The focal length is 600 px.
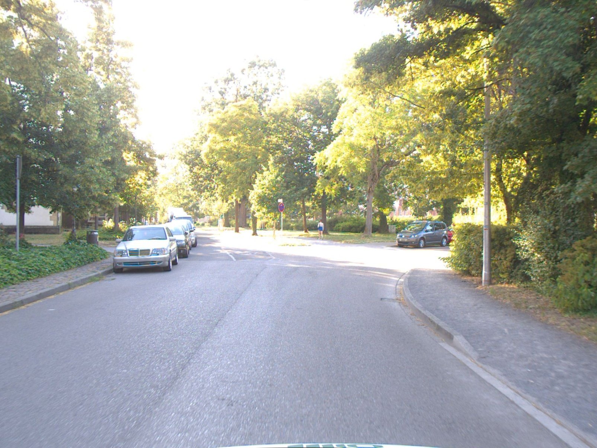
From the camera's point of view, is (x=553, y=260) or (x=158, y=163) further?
(x=158, y=163)

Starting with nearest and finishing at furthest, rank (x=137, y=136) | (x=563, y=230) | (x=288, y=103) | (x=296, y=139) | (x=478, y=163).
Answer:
1. (x=563, y=230)
2. (x=478, y=163)
3. (x=137, y=136)
4. (x=288, y=103)
5. (x=296, y=139)

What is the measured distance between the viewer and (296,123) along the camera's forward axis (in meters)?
60.8

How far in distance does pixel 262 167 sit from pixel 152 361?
53.2m

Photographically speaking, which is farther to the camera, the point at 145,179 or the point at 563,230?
the point at 145,179

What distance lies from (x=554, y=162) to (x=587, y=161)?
2.27 metres

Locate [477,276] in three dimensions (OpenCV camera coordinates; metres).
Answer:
(4.63, 1.28, 15.51)

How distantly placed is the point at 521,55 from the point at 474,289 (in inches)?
266

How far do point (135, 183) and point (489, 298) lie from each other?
3362 centimetres

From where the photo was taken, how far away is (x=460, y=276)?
16.2 meters

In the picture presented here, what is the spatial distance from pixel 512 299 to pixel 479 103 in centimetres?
432

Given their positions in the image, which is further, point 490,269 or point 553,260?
point 490,269

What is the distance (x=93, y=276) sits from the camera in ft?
54.5

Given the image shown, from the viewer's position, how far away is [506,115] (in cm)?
963

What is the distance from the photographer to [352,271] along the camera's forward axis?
19800 mm

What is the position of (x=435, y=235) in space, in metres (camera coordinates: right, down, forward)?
(9.07, 0.73, 39.77)

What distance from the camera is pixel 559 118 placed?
10256 millimetres

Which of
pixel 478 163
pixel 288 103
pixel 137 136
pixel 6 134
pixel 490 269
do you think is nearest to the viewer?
pixel 490 269

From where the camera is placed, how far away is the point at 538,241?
1169 cm

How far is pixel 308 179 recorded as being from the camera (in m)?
57.8

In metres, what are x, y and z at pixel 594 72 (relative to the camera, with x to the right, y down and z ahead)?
(4.29, -2.08, 8.68)

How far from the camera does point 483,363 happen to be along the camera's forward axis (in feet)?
22.9

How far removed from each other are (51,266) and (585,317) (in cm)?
1351
